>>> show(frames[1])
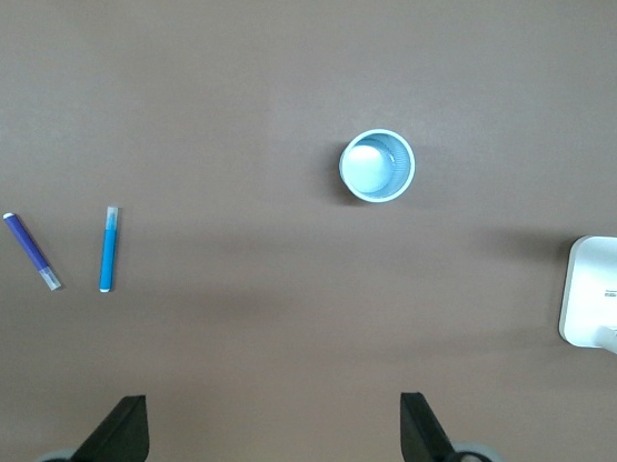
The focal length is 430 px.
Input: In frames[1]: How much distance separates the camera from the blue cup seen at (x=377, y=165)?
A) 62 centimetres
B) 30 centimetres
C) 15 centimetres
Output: A)
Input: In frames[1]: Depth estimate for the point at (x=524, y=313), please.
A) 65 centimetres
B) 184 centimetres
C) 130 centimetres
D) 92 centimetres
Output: A)
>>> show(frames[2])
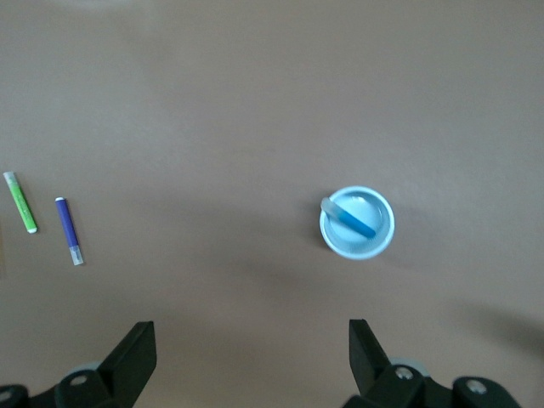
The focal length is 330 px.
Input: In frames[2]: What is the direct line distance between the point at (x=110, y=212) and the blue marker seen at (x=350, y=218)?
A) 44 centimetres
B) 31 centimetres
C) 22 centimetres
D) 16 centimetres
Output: A)
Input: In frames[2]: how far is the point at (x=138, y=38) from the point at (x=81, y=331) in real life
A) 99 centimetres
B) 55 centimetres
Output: B)
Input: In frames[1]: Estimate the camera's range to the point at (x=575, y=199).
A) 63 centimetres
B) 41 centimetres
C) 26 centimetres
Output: A)
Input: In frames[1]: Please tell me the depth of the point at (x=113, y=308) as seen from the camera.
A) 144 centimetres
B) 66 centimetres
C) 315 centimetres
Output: B)
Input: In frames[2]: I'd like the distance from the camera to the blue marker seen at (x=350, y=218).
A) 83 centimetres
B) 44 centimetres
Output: B)
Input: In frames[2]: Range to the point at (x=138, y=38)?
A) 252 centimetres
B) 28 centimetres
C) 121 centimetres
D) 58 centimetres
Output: D)
